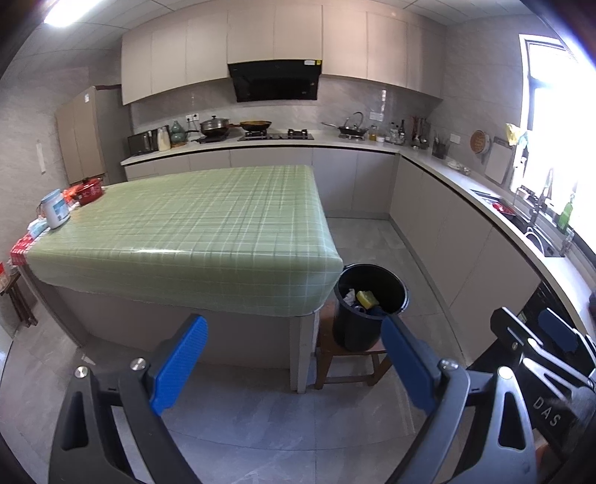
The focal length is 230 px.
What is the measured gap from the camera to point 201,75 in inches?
61.63

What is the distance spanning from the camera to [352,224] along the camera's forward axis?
2223 millimetres

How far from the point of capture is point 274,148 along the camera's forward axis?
1882mm

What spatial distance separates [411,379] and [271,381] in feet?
3.673

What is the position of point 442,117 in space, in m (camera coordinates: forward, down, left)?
(1.678, -1.433, -1.596)

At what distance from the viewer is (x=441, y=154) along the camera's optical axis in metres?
1.783

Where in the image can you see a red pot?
(88, 191)

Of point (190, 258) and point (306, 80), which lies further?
point (306, 80)

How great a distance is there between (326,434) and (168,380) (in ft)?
3.520

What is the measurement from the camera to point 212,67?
1526 millimetres

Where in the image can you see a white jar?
[55, 209]

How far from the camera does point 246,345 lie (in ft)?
3.078

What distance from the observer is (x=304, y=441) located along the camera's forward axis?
2.510ft

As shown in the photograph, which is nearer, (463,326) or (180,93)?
(463,326)

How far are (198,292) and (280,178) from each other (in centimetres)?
54.5

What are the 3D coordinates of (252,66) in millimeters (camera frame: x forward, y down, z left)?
(1575, -1749, 356)

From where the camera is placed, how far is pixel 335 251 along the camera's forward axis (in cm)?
48.4

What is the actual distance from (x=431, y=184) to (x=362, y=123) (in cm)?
116.0

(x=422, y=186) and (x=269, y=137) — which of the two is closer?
(x=422, y=186)
